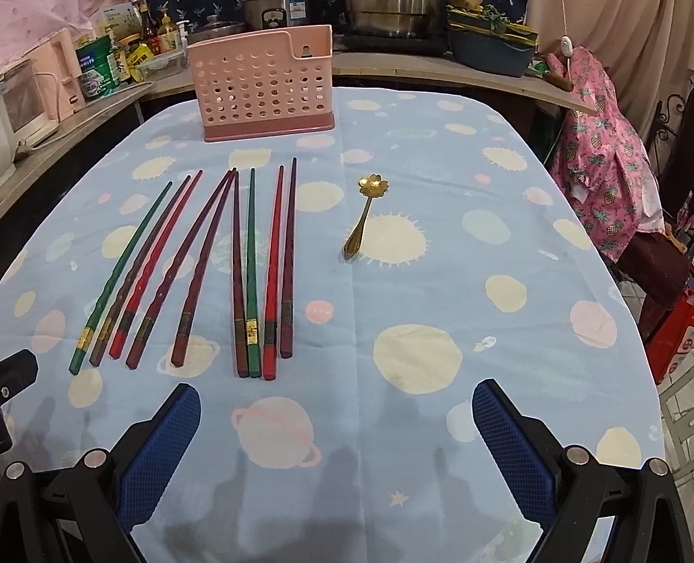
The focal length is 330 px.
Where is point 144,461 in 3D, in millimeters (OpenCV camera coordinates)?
(-52, 46, 66)

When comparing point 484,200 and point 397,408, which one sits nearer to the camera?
point 397,408

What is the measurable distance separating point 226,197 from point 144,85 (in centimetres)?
60.6

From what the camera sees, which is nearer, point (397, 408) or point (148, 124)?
point (397, 408)

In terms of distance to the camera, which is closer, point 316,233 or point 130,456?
point 130,456

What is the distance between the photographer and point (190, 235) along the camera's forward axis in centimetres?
27.4

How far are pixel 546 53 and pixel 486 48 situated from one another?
1.593 ft

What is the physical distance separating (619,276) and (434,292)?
1.524 meters

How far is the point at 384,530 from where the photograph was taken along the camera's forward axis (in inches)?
5.26

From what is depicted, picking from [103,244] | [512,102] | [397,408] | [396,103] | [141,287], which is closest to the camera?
[397,408]

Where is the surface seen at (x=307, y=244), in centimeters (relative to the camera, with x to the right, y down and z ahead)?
(-3.2, -2.9, 26.8)

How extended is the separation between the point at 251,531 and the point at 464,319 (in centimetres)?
18.6

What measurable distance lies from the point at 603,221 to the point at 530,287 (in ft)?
2.510

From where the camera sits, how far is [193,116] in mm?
501

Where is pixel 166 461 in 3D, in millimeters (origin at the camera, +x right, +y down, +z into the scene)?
(-52, 52, 77)

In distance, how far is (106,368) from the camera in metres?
0.189

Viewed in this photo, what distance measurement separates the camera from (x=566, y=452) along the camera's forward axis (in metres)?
0.064

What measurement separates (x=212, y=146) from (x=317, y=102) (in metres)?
0.153

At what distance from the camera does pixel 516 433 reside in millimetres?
77

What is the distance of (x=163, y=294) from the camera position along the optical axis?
233mm

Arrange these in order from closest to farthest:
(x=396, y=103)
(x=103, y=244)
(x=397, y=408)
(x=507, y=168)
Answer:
(x=397, y=408), (x=103, y=244), (x=507, y=168), (x=396, y=103)

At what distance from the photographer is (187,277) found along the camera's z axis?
246 millimetres

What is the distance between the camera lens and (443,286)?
24.0 centimetres
